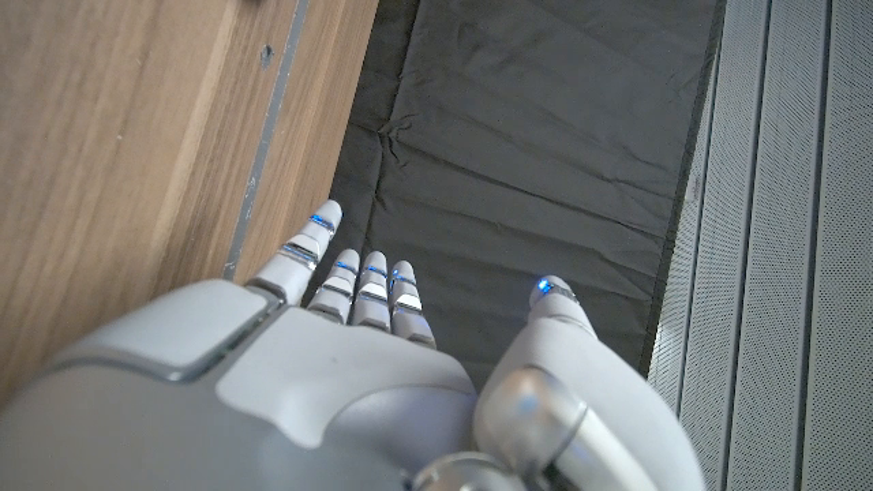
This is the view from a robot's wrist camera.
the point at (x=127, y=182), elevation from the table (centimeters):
0.0
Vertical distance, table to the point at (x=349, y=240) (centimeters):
3.4
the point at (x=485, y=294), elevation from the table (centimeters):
34.0
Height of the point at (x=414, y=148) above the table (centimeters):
11.7
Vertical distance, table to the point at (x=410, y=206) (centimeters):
13.6
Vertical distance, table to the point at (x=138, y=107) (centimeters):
0.0
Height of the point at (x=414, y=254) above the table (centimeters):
16.4
